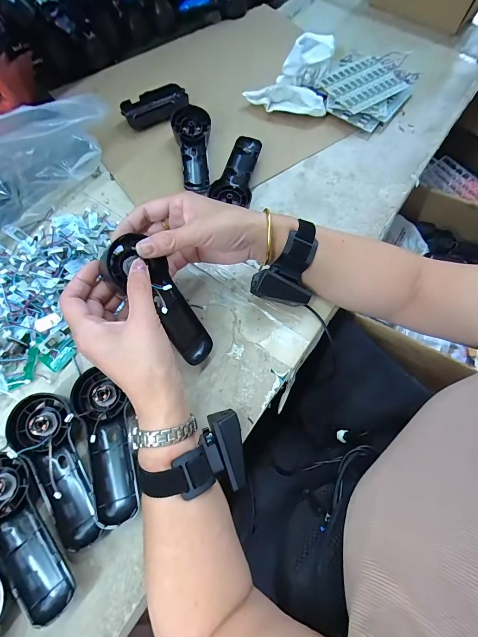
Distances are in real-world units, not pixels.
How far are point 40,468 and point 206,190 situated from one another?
39.3 centimetres

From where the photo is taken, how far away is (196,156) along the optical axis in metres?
0.476

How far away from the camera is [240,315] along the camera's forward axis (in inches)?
15.29

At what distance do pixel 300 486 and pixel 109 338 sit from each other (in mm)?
306

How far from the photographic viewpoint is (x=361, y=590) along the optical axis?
18.2 cm

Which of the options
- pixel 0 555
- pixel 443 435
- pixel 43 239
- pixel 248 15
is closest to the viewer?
pixel 443 435

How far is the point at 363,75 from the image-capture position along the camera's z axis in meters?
0.515

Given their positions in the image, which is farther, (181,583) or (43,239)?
(43,239)

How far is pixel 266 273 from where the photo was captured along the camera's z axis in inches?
13.61

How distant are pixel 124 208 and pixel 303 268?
28.7 cm

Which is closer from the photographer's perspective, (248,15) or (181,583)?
(181,583)

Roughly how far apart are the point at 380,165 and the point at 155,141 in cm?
36.6

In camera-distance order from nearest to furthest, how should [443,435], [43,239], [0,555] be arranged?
[443,435] → [0,555] → [43,239]

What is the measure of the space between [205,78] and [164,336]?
2.806ft

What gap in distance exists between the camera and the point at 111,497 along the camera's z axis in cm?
29.4

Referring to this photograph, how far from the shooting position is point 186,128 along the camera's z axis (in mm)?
487

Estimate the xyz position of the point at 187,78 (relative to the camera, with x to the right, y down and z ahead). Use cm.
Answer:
(-13.1, -61.6, 78.1)

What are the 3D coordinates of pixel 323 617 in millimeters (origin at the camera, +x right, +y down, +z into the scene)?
(63, 225, 230)

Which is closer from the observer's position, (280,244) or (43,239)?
(280,244)

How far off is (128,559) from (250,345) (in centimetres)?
24.3

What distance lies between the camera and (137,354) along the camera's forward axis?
9.76 inches

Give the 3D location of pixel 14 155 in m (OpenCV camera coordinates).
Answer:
(-0.277, -0.201, 0.376)

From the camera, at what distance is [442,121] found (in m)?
0.530
